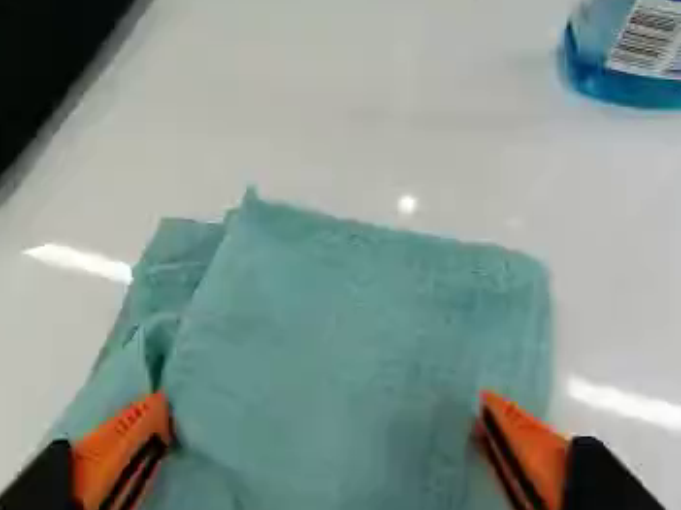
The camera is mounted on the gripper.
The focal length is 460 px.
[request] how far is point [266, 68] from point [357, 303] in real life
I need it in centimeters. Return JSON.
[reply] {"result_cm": 19.9}
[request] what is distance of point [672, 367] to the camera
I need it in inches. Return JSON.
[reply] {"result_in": 8.3}
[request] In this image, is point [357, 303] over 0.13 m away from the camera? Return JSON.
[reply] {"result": true}
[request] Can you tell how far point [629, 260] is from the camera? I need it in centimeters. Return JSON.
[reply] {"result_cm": 24.4}
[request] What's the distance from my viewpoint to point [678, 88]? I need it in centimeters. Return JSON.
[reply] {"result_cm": 29.0}
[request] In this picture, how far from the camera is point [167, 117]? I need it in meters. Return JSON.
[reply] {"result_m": 0.301}
